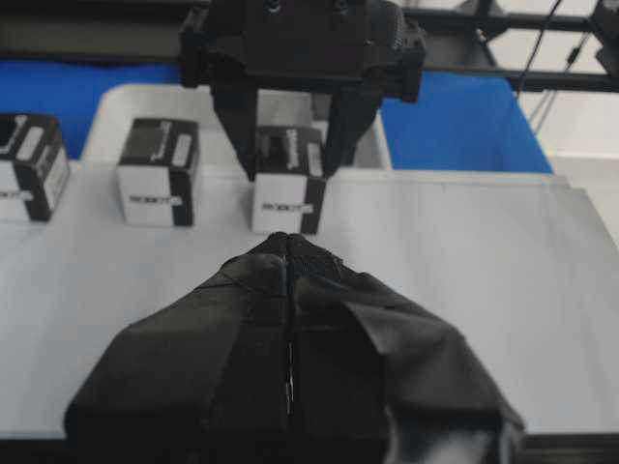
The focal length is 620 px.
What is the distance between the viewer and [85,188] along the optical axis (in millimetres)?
478

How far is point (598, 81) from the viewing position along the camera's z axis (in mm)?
797

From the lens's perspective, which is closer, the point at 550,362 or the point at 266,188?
the point at 550,362

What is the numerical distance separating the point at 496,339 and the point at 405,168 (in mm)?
274

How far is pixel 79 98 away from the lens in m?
0.702

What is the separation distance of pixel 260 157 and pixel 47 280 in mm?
167

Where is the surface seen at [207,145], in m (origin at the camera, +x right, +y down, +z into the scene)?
(-0.096, -0.088, 0.658)

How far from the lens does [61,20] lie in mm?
832

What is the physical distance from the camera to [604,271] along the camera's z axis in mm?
446

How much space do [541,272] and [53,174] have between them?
36.0 centimetres

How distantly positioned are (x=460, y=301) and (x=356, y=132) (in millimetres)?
139

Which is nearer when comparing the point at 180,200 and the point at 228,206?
the point at 180,200

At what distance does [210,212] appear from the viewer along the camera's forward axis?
471mm

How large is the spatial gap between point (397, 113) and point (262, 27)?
43.8 centimetres

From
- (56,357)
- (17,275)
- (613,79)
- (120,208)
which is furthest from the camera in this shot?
(613,79)

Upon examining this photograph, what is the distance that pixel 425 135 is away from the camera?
0.686 meters

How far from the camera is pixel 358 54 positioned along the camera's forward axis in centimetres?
31.0

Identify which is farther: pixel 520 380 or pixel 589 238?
pixel 589 238

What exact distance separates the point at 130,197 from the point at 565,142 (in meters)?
1.711

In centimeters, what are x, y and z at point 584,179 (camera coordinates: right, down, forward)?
(88.6, -15.0, 189.5)

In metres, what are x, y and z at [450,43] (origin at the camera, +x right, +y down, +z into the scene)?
(0.214, -0.259, 0.864)

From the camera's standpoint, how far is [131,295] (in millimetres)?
410

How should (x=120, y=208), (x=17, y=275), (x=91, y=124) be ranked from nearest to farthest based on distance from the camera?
(x=17, y=275) < (x=120, y=208) < (x=91, y=124)
